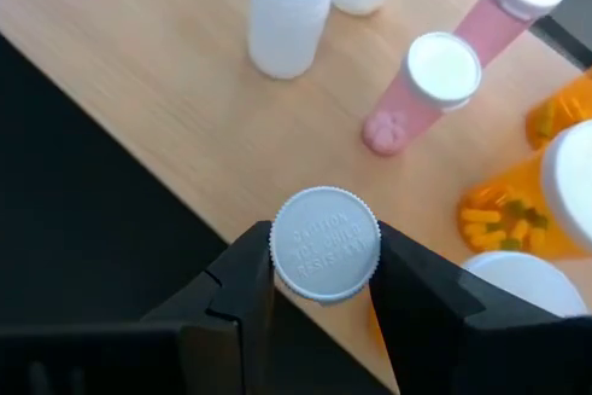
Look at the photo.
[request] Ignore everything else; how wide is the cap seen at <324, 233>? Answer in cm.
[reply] 2.6 centimetres
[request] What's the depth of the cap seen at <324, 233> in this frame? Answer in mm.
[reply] 92 millimetres
